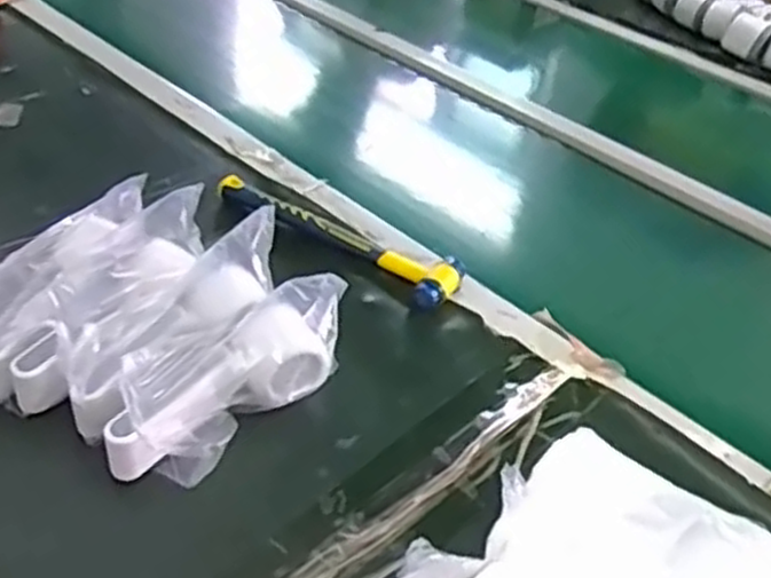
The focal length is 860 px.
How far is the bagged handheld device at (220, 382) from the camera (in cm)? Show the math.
Opposite edges: (110, 471), (346, 287)
Real span parallel to the image plane ≈ 20.5 cm
Apparent span = sqrt((346 - 110)^2 + (471 - 287)^2) = 299 px
Distance = focal length * real span / apparent span = 860 * 20.5 / 299 = 59.0 cm
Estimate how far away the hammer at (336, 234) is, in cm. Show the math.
Opposite edges: (220, 196), (456, 291)
Real span parallel to the image plane ≈ 22.8 cm
Apparent span = sqrt((456 - 220)^2 + (291 - 196)^2) = 254 px
Distance = focal length * real span / apparent span = 860 * 22.8 / 254 = 77.2 cm
